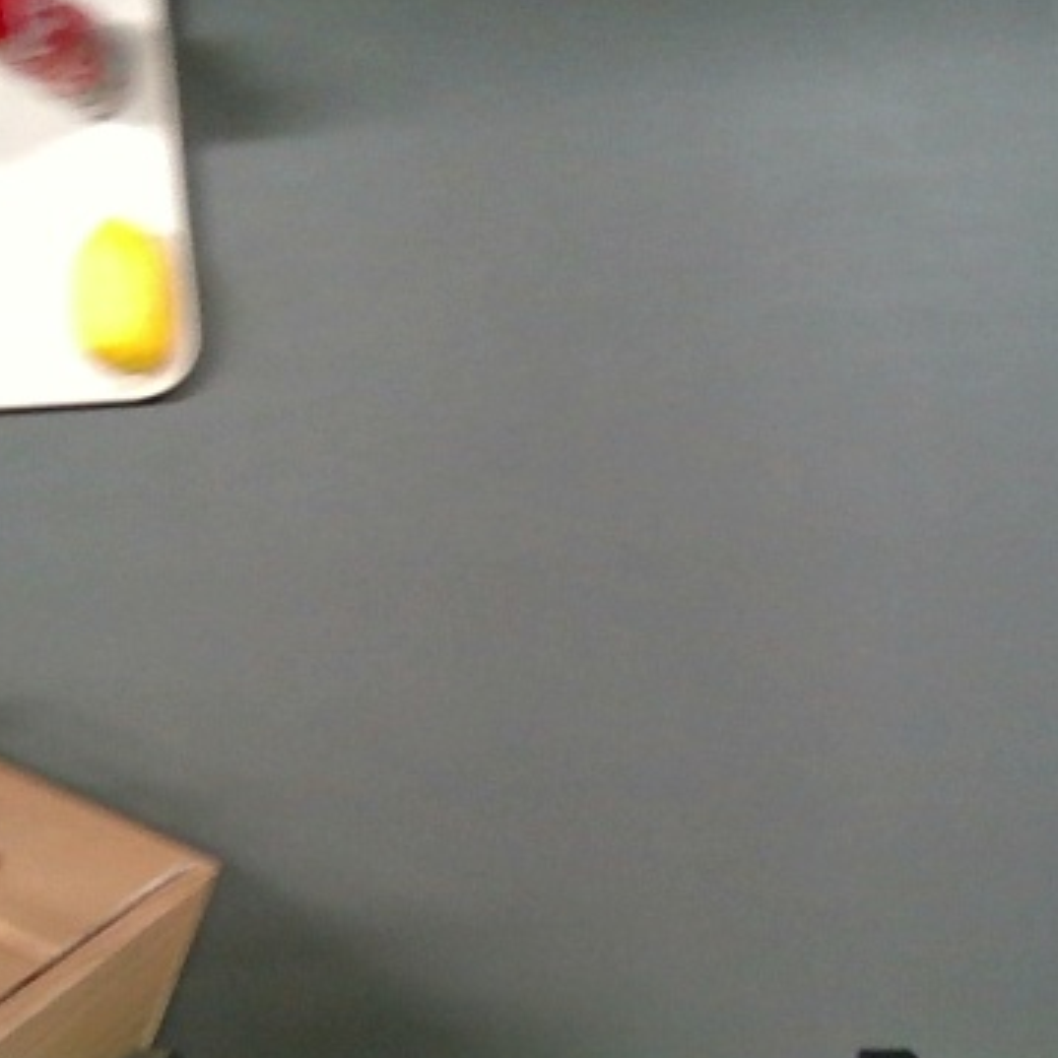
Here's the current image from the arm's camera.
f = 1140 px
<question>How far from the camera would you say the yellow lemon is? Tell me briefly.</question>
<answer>Close to 61.6 cm.</answer>
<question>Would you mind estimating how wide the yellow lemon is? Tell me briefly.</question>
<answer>Just about 5.1 cm.</answer>
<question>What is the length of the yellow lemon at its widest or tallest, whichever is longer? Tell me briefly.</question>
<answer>That's around 7.9 cm.</answer>
